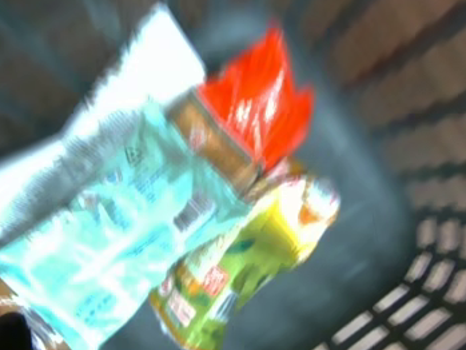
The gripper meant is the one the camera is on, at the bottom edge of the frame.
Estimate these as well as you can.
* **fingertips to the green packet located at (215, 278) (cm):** 16.2
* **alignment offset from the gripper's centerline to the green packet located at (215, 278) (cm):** left by 1.7, down by 8.9
